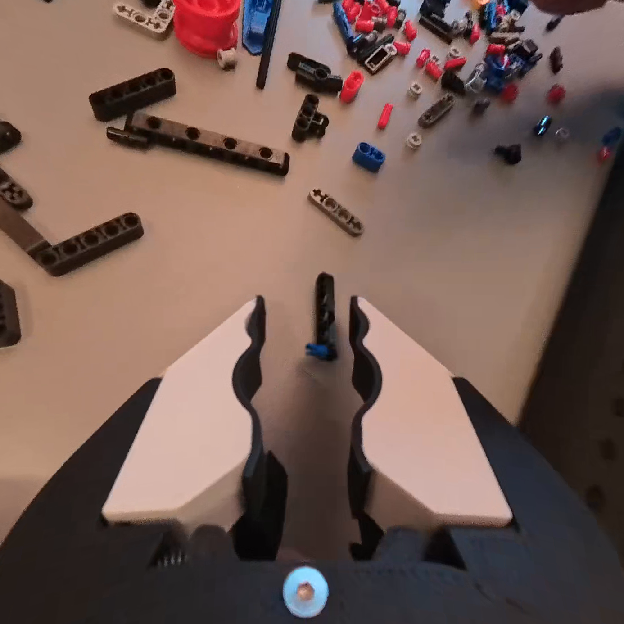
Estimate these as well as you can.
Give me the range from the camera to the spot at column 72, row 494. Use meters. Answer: Close to 0.063 m.
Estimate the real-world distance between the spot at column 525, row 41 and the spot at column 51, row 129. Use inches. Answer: Roughly 11.1 in in a straight line.
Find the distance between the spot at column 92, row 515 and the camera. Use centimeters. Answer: 5.9 cm or so.
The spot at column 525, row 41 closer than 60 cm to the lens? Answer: Yes.
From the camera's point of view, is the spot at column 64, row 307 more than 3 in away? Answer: Yes.
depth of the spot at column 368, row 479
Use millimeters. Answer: The spot at column 368, row 479 sits about 67 mm away.
